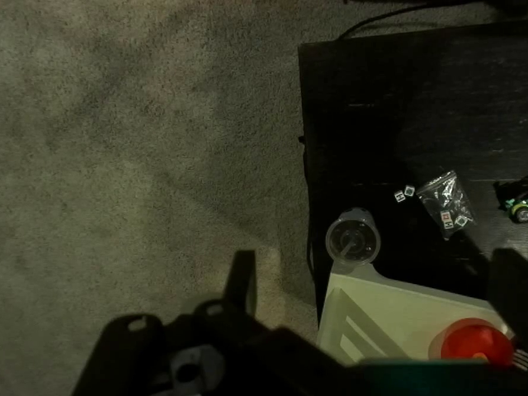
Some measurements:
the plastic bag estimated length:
10.7 cm
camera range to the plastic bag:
81.3 cm
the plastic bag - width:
7.2 cm
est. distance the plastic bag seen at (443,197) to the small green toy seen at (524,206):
13.5 cm
